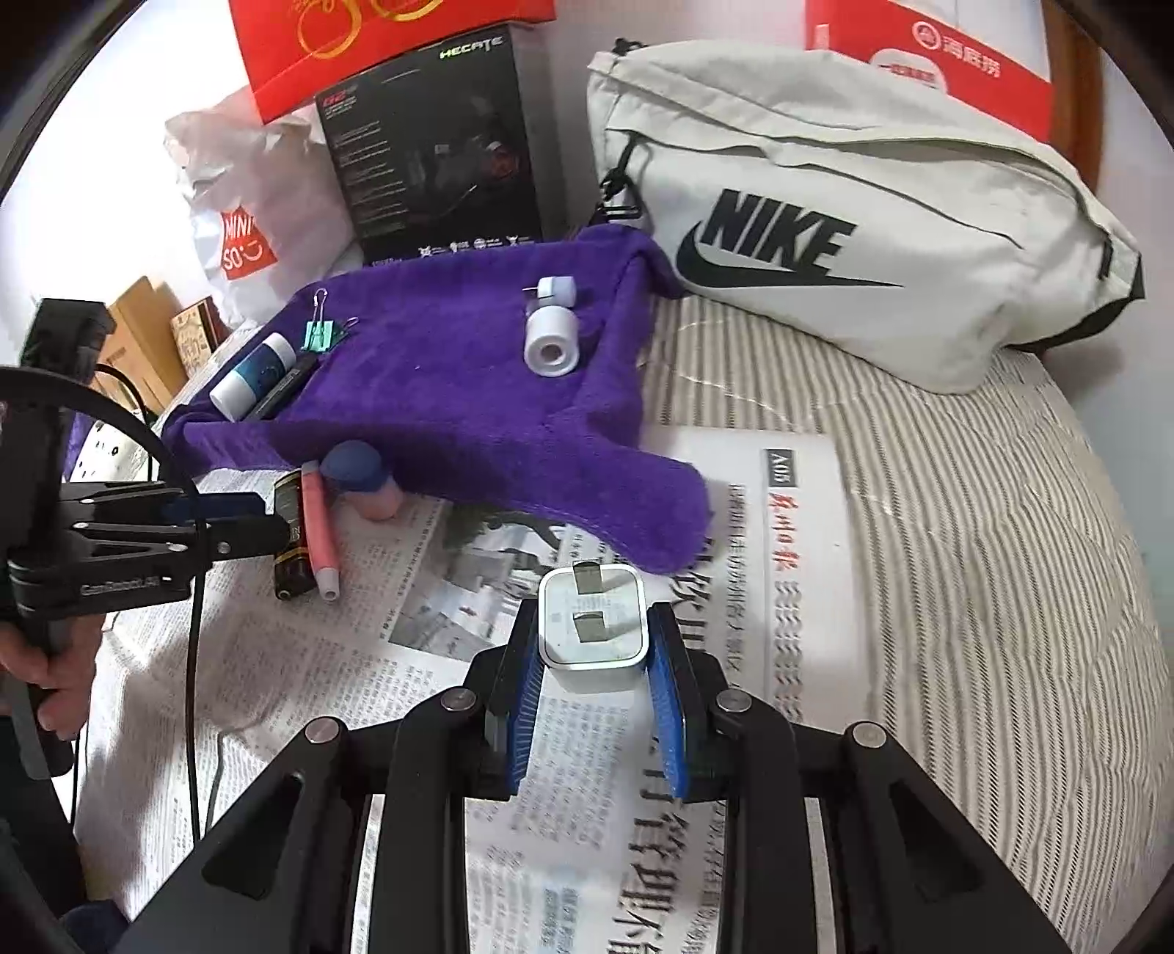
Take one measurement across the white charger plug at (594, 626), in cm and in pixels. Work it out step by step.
Physical span ≈ 2.6 cm
Endpoints: (538, 628), (647, 626)
Span in pixels = sqrt((647 - 538)^2 + (628 - 626)^2) = 109 px
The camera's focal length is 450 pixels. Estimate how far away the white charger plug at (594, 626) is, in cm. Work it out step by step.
Depth = focal length * physical span / span in pixels = 450 * 2.6 / 109 = 10.7 cm
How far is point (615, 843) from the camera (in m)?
0.10
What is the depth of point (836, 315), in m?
0.22
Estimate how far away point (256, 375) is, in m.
0.26
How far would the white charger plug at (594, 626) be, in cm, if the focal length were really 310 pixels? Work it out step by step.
Depth = focal length * physical span / span in pixels = 310 * 2.6 / 109 = 7.4 cm
